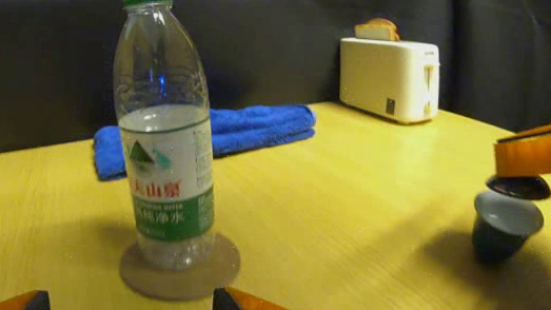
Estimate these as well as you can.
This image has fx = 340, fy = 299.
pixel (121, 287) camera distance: 213mm
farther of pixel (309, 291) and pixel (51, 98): Pixel (51, 98)
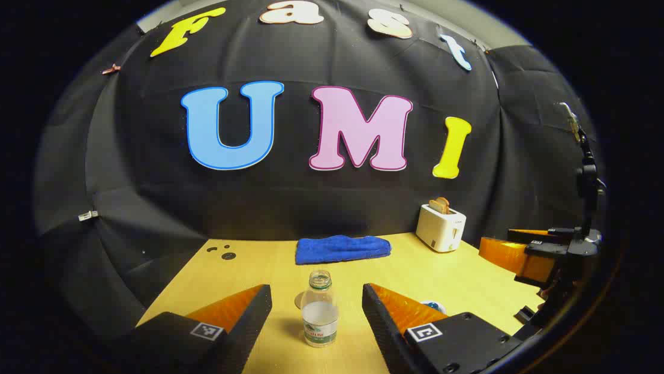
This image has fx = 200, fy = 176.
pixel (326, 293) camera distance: 225mm
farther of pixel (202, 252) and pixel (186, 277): Pixel (202, 252)
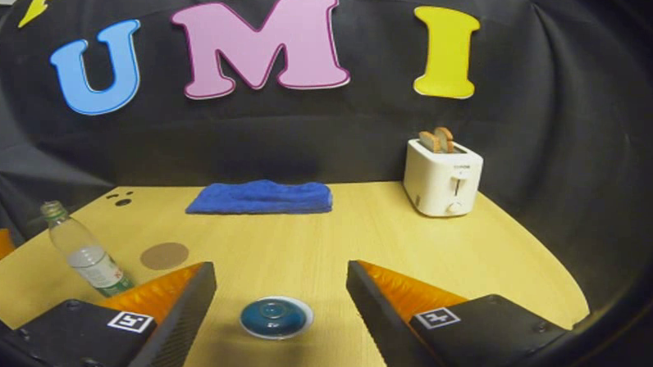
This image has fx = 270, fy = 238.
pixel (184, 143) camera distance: 624mm
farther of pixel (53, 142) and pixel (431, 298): Pixel (53, 142)
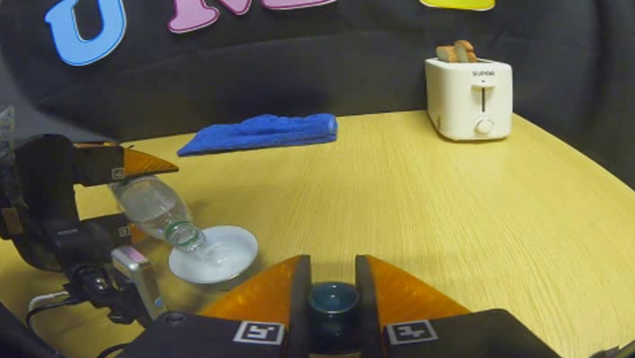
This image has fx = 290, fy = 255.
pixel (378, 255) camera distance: 271mm
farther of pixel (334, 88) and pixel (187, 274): Pixel (334, 88)
